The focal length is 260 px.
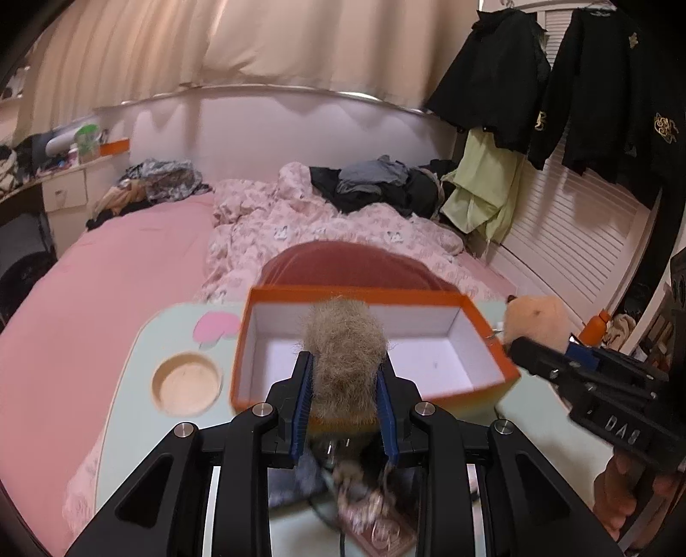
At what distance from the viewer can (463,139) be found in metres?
1.116

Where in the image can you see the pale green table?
[128, 411]

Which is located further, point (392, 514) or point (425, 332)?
point (425, 332)

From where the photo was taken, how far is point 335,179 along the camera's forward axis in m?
1.029

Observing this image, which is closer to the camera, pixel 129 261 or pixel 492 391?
pixel 492 391

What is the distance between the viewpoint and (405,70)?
3.029ft

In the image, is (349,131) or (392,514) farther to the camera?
(349,131)

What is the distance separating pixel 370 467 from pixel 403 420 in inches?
4.66

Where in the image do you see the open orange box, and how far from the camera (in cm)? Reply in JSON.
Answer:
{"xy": [274, 300], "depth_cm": 24.9}

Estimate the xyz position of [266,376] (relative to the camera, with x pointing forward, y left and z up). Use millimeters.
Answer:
(239, 74, -82)

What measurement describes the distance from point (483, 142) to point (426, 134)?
396 millimetres

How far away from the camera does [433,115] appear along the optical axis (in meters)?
1.090

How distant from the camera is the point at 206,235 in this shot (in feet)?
2.610

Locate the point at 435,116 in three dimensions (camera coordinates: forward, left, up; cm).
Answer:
(109.3, -48.0, 90.9)

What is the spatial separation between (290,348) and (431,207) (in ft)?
3.463

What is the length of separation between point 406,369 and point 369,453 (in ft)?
0.381

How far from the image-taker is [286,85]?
0.893 metres

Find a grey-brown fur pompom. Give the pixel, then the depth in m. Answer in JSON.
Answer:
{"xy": [345, 342], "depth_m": 0.117}

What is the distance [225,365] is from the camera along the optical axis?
0.790ft

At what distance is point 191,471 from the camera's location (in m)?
0.057
